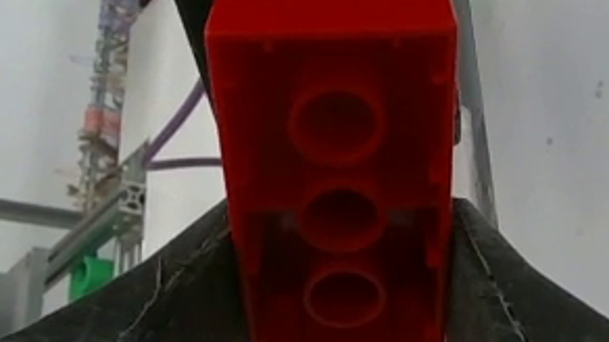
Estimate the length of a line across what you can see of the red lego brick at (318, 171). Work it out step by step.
Physical size ≈ 3.3 cm
Edges: (227, 174), (452, 168)
Size in the image = sqrt((452 - 227)^2 + (174 - 168)^2) = 225 px
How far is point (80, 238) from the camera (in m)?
1.00
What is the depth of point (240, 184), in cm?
11.9
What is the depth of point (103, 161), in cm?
216.1
